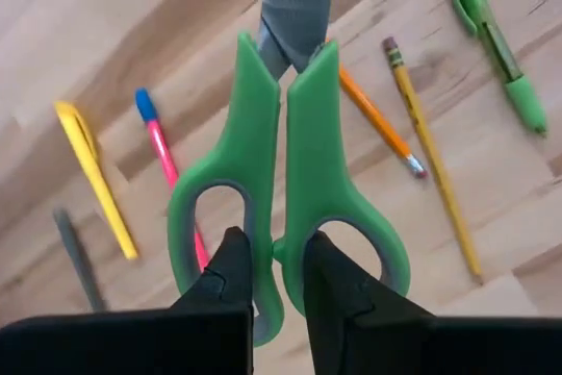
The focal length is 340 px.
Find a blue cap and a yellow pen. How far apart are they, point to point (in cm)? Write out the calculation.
Blue cap: at (144, 102), depth ~ 24.9 cm
Yellow pen: at (79, 134), depth ~ 25.8 cm
Offset across the image ~ 5.7 cm
Depth offset = 25.8 - 24.9 = 0.9 cm
Total distance = sqrt(offset across the image**2 + depth offset**2) = sqrt(5.7**2 + 0.9**2) = 5.8 cm
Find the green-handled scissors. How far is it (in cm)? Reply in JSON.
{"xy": [324, 198], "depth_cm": 9.1}
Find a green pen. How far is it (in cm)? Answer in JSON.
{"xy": [484, 29], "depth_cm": 21.6}
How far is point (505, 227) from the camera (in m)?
0.241
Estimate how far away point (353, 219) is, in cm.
9.4
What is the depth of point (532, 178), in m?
0.233
